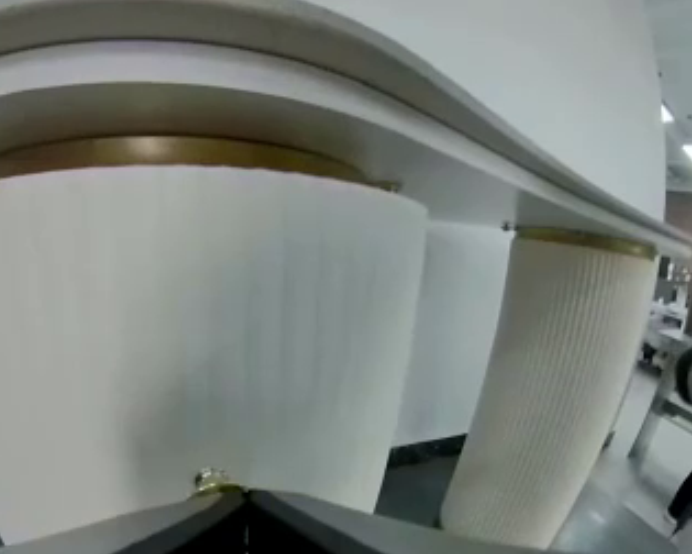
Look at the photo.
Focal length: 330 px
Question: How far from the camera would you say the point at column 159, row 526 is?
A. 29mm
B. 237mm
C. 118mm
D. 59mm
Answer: D

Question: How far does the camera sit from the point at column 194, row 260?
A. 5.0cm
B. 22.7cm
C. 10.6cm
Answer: C

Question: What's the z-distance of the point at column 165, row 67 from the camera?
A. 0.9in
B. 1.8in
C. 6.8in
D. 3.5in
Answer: D

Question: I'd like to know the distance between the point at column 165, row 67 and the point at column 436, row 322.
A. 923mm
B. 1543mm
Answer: A

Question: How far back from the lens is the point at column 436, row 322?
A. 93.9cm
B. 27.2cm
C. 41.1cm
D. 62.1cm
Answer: A

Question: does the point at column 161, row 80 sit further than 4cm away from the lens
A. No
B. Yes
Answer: B

